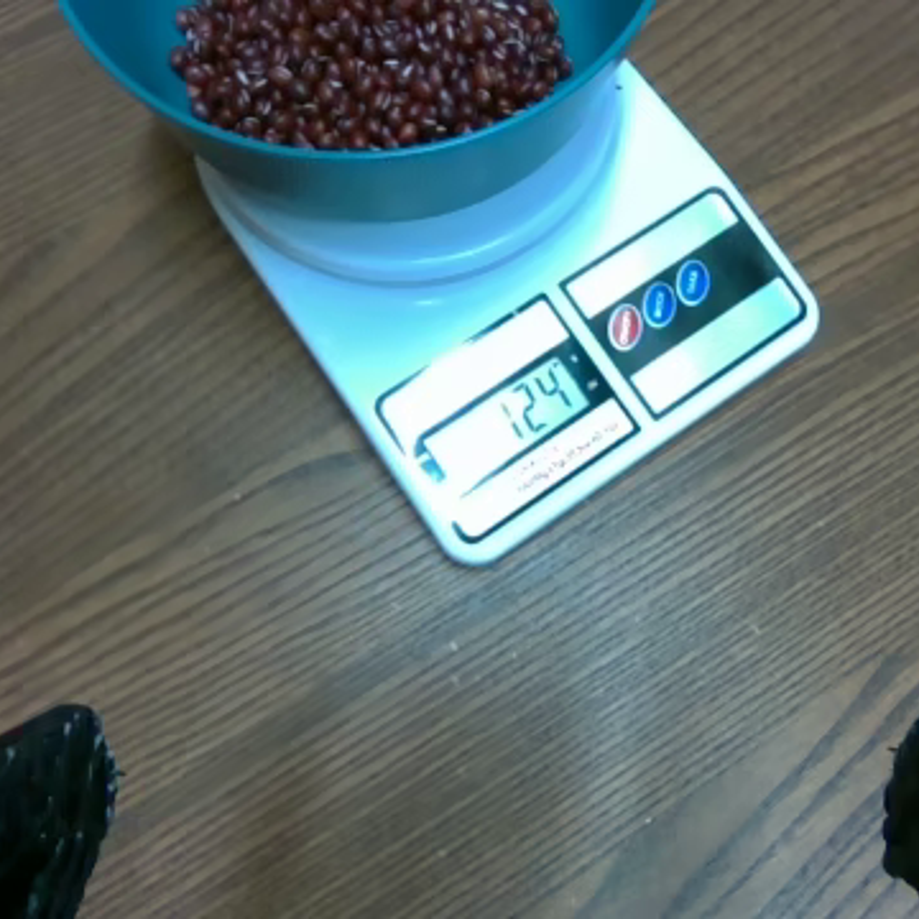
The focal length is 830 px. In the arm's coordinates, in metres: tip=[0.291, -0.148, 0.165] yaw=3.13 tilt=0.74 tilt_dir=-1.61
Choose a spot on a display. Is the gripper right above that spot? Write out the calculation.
Display: at (504, 425)
Going straight down, the gripper lands at: (501, 720)
Error right in the picture ≈ 0.000 m
Error up in the picture ≈ 0.091 m
Picture right, in the arm's axes = (cos(yaw), sin(yaw)) = (cos(3.13), sin(3.13)) = (-1.000, 0.012)
Picture up, in the arm's axes = (-sin(yaw), cos(yaw)) = (-0.012, -1.000)
Move = error right × picture right + error up × picture up = 0.000 × (-1.000, 0.012) + 0.091 × (-0.012, -1.000) = (-0.001, -0.091) m
New position = tip + move = (0.291, -0.148) + (-0.001, -0.091) = (0.290, -0.239) m
Length of the move = √((-0.001)² + (-0.091)²) = 0.091 m
Lined up (within 0.02 m)? 0.091 ≥ 0.02, so no
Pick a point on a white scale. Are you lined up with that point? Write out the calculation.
White scale: at (532, 328)
Going straight down, the gripper lands at: (501, 720)
Error right in the picture ≈ 0.009 m
Error up in the picture ≈ 0.123 m
Picture right, in the arm's axes = (cos(yaw), sin(yaw)) = (cos(3.13), sin(3.13)) = (-1.000, 0.012)
Picture up, in the arm's axes = (-sin(yaw), cos(yaw)) = (-0.012, -1.000)
Move = error right × picture right + error up × picture up = 0.009 × (-1.000, 0.012) + 0.123 × (-0.012, -1.000) = (-0.010, -0.123) m
New position = tip + move = (0.291, -0.148) + (-0.010, -0.123) = (0.281, -0.271) m
Length of the move = √((-0.010)² + (-0.123)²) = 0.123 m
Lined up (within 0.02 m)? 0.123 ≥ 0.02, so no
